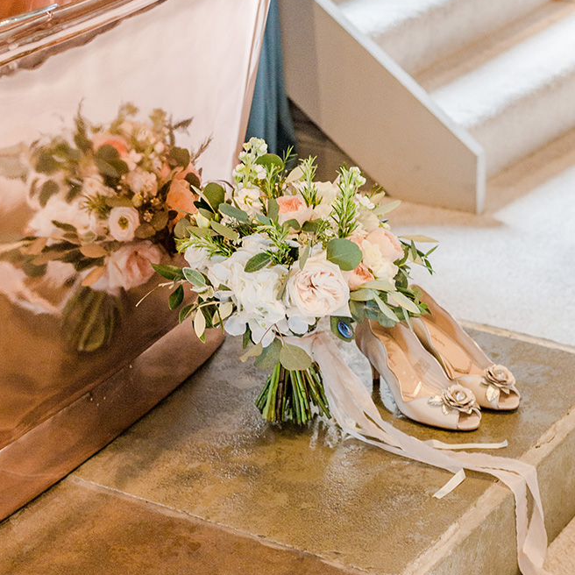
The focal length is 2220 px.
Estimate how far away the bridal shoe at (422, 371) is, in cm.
299.3
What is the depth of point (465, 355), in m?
3.030
